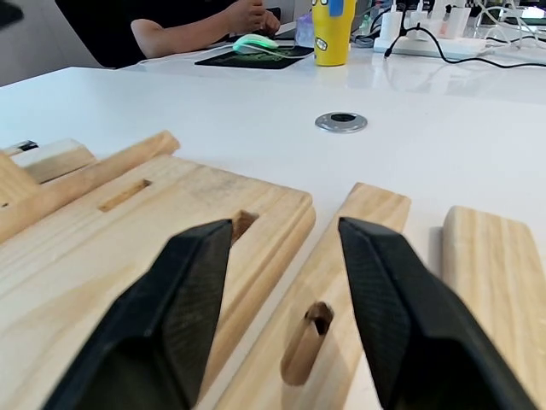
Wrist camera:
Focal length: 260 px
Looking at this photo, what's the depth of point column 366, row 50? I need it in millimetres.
around 643 mm

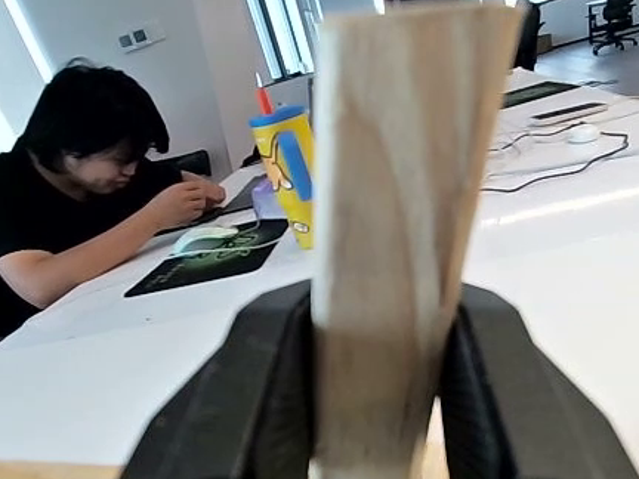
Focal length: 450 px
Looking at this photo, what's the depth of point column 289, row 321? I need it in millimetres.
around 73 mm

